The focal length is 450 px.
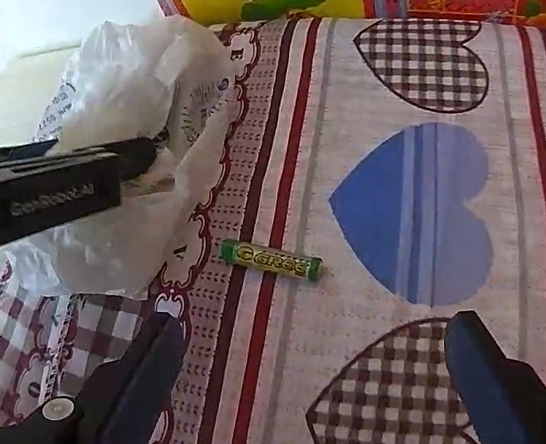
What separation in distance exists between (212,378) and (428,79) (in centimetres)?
18.5

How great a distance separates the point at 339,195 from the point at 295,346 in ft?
0.239

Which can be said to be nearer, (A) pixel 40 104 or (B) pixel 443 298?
(B) pixel 443 298

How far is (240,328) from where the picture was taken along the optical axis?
19.7 cm

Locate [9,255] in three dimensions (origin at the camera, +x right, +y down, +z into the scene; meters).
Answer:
(-0.139, 0.019, 0.209)

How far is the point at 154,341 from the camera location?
10.2 cm

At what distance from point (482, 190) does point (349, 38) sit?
4.76 inches

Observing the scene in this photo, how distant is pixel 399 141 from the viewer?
8.37 inches

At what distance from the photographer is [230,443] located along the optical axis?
178 millimetres

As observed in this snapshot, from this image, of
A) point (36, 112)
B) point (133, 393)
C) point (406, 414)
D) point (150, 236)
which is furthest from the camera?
point (36, 112)

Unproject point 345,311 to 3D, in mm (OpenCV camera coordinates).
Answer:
(30, 38, 188)

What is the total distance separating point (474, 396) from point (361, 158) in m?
0.145

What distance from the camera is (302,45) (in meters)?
0.255

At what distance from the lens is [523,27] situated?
8.50 inches

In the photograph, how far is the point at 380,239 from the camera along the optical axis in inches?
7.71

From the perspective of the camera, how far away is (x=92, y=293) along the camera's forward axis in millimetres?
208

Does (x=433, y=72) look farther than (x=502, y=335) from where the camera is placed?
Yes
